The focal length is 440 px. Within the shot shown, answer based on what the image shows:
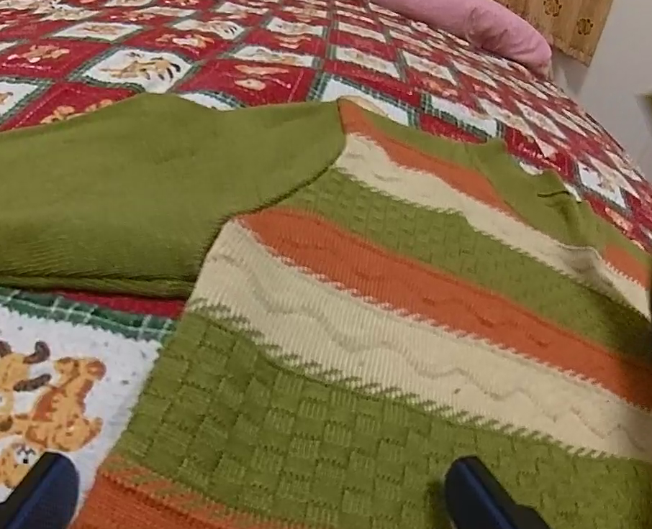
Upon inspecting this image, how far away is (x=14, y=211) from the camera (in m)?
0.139

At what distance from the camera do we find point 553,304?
198 millimetres

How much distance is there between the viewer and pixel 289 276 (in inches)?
5.75

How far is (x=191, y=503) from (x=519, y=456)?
100mm

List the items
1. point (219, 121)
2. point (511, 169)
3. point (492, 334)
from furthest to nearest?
1. point (511, 169)
2. point (219, 121)
3. point (492, 334)

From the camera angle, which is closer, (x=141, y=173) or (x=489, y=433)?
(x=489, y=433)

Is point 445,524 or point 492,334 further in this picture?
point 492,334

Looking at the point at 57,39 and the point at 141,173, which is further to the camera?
the point at 57,39

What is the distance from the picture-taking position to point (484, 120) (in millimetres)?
393

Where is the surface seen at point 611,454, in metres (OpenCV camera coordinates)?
(0.115, 0.066, 0.134)

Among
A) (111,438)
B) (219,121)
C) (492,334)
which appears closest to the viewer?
(111,438)

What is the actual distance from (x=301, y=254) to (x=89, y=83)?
0.225 m

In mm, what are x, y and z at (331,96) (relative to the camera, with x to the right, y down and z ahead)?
(7, -130, 325)

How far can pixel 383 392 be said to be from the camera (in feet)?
0.408

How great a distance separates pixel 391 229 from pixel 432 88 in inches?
13.37

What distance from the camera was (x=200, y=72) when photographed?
12.19 inches

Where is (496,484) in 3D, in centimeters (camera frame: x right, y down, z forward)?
(4.3, 5.0, 9.1)

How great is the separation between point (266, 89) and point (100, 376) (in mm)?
248

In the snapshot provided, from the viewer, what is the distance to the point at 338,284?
6.05 inches

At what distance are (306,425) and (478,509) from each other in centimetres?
4.9

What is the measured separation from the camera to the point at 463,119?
38.4cm

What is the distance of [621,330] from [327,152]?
0.623 ft

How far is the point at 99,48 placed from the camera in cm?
32.0
